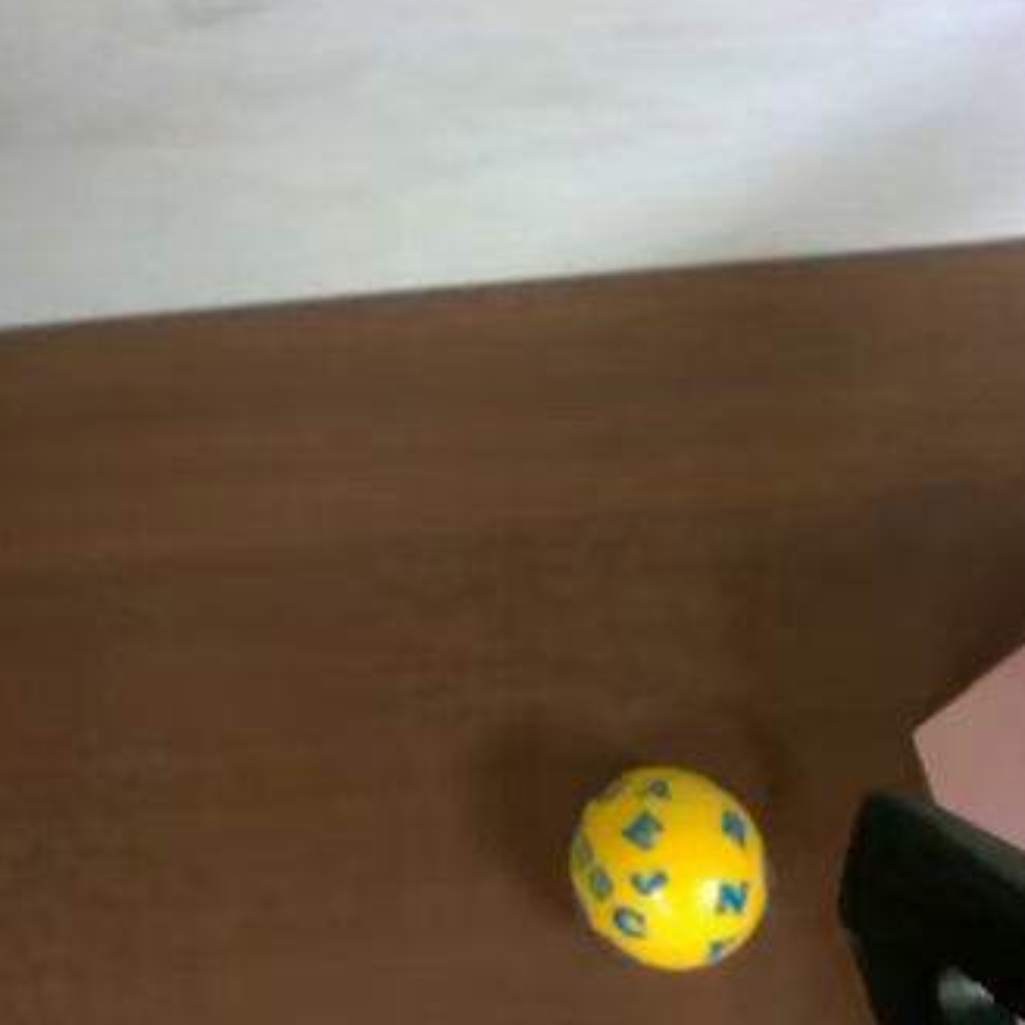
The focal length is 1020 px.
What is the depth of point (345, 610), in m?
0.46
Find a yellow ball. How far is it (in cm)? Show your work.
Location: (667, 860)
Edge pixels: (604, 934), (737, 801)
Apparent size = sqrt((737 - 604)^2 + (934 - 801)^2) = 188 px
Physical size ≈ 6.3 cm
Depth = focal length * physical size / apparent size = 1020 * 6.3 / 188 = 34.2 cm
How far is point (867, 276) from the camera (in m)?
0.55
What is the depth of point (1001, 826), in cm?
35.8
